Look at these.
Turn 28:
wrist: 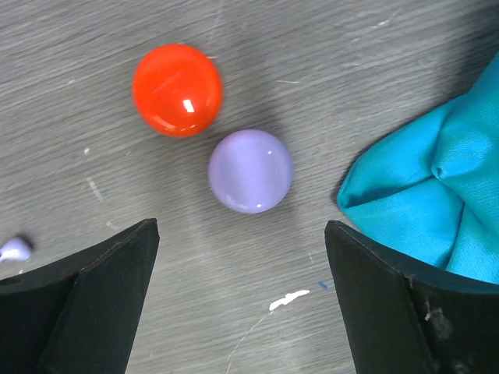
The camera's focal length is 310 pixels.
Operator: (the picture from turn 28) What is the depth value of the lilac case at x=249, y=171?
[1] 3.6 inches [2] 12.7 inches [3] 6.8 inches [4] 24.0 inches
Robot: 3
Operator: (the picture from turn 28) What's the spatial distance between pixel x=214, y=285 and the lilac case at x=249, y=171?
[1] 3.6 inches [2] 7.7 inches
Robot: 1
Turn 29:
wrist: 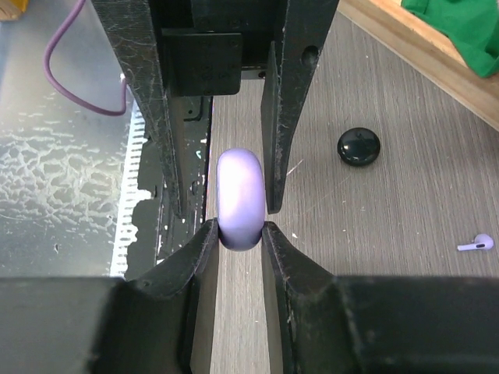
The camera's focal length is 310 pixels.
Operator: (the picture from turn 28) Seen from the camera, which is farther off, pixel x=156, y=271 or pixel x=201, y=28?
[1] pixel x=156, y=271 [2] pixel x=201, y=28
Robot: 1
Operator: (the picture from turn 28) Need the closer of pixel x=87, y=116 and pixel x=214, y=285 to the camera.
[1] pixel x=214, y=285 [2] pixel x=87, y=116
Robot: 2
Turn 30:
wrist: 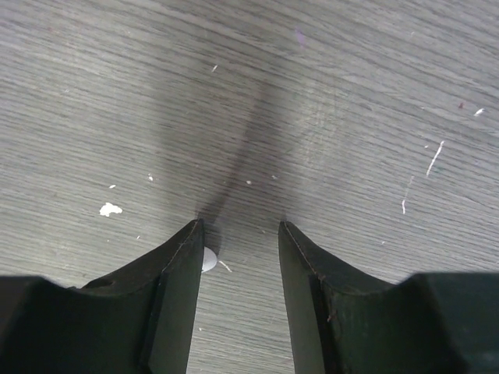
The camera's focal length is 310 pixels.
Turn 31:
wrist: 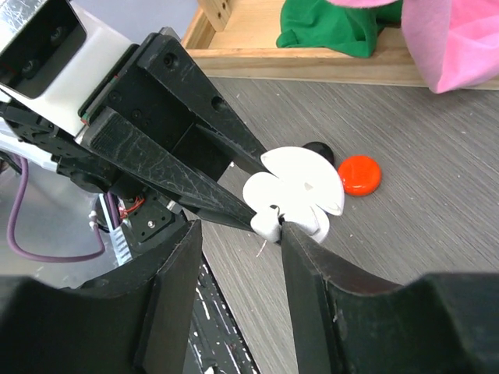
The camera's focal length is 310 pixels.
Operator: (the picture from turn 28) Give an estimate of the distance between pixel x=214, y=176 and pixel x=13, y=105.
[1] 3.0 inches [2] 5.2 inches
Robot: 2
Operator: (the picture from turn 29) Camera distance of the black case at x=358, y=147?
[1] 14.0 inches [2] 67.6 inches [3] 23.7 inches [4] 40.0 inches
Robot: 1
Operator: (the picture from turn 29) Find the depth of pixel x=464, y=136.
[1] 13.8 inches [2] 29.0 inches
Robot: 1
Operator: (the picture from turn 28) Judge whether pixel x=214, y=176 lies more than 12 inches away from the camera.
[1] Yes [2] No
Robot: 2
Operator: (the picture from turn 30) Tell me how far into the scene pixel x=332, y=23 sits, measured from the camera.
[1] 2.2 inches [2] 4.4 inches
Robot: 2
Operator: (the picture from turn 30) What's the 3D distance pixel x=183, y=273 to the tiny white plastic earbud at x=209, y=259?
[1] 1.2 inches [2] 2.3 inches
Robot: 2
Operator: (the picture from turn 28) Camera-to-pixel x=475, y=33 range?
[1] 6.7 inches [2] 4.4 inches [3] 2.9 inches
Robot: 1
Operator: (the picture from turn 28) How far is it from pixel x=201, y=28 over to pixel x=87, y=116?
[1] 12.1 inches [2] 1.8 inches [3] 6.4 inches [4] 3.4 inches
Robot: 4
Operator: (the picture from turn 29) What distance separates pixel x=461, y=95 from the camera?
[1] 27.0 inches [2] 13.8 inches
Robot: 2
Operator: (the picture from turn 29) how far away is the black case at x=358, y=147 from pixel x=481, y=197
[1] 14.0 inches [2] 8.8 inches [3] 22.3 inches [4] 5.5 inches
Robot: 4
